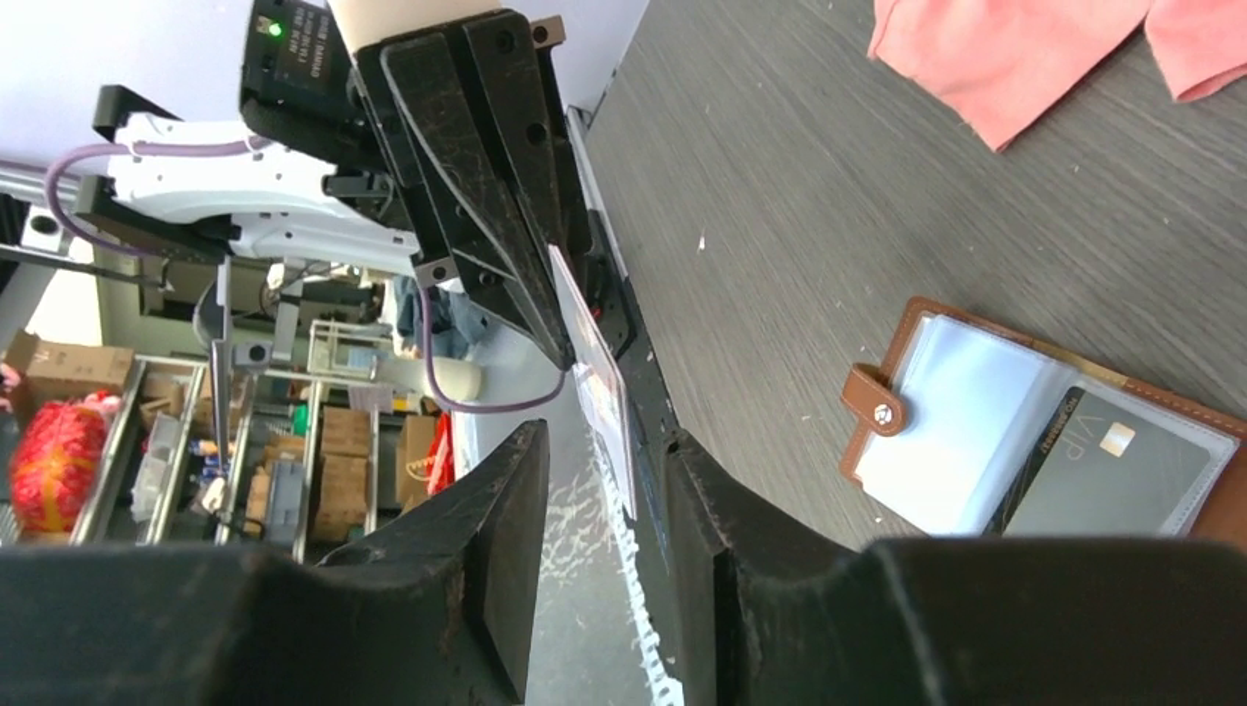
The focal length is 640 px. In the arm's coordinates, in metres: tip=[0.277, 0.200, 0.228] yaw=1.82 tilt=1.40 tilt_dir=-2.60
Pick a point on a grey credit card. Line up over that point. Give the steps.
Grey credit card: at (1110, 474)
Where the gripper would land: (1051, 499)
Offset right in the picture ≈ 0.023 m
Offset up in the picture ≈ 0.006 m
Picture right, in the arm's axes = (cos(yaw), sin(yaw)) = (cos(1.82), sin(1.82)) = (-0.247, 0.969)
Picture up, in the arm's axes = (-sin(yaw), cos(yaw)) = (-0.969, -0.247)
Move = offset right × picture right + offset up × picture up = 0.023 × (-0.247, 0.969) + 0.006 × (-0.969, -0.247) = (-0.011, 0.021) m
New position = tip + move = (0.277, 0.200) + (-0.011, 0.021) = (0.266, 0.221) m
Distance to move = √((-0.011)² + 0.021²) = 0.024 m
Lined up to begin with (within 0.02 m)? 0.024 ≥ 0.02, so no
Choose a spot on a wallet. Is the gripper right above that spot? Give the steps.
Wallet: at (1015, 441)
Where the gripper would land: (1051, 499)
Offset right in the picture ≈ -0.010 m
Offset up in the picture ≈ 0.025 m
Picture right, in the arm's axes = (cos(yaw), sin(yaw)) = (cos(1.82), sin(1.82)) = (-0.247, 0.969)
Picture up, in the arm's axes = (-sin(yaw), cos(yaw)) = (-0.969, -0.247)
Move = offset right × picture right + offset up × picture up = -0.010 × (-0.247, 0.969) + 0.025 × (-0.969, -0.247) = (-0.022, -0.016) m
New position = tip + move = (0.277, 0.200) + (-0.022, -0.016) = (0.255, 0.184) m
Distance to move = √((-0.022)² + (-0.016)²) = 0.027 m
Lined up (within 0.02 m)? 0.027 ≥ 0.02, so no
